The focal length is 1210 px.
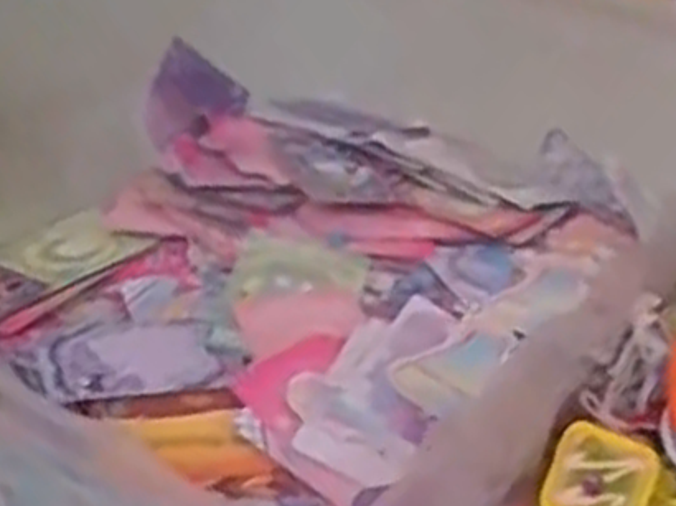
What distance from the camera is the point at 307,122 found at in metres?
0.700

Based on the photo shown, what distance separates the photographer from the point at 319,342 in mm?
531

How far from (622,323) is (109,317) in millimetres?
239

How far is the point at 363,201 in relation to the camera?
0.635 meters

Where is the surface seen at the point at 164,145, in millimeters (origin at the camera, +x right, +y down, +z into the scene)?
(-97, -60, 677)

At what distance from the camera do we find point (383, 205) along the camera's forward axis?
2.096 ft

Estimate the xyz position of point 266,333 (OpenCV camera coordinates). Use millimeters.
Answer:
(-32, 36, 530)

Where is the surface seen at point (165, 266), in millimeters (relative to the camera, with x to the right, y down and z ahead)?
(-85, 7, 596)

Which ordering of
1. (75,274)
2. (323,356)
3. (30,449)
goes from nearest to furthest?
(30,449)
(323,356)
(75,274)

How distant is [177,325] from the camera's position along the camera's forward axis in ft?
1.798

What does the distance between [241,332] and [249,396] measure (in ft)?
0.138

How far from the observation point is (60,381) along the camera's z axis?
0.490 meters

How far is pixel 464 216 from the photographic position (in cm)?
65.6

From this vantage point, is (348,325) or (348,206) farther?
(348,206)

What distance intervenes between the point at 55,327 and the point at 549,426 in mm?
227

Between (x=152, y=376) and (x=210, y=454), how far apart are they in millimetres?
45

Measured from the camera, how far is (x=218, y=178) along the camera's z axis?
64.7 centimetres

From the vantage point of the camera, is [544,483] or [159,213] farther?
[159,213]

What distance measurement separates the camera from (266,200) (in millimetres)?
639

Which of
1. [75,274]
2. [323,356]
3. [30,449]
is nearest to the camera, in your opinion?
[30,449]

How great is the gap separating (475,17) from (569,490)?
0.464 meters

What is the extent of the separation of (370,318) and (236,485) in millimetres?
119
